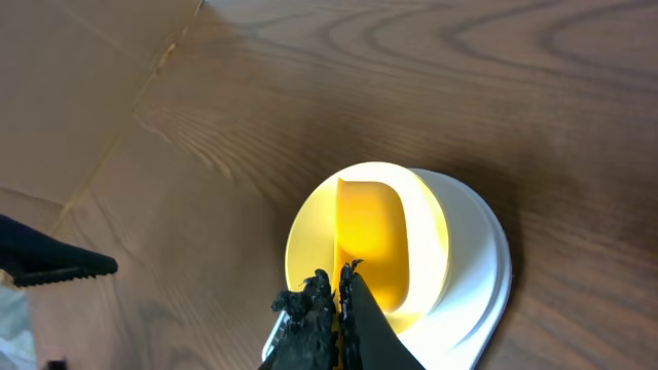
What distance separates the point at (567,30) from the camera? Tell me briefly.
Around 28.2 cm.
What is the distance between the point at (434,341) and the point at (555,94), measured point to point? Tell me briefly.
Approximately 21.6 cm.
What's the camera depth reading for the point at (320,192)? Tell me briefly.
25.5 cm.
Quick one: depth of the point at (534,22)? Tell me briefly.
Estimated at 30.3 cm.
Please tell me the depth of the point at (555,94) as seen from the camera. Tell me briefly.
The point at (555,94) sits about 26.7 cm away.
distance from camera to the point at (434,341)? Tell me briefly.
I'd estimate 21.4 cm.
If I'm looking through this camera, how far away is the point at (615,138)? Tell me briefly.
The point at (615,138) sits about 23.2 cm away.
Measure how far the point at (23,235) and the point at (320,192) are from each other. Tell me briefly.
Around 19.5 cm.
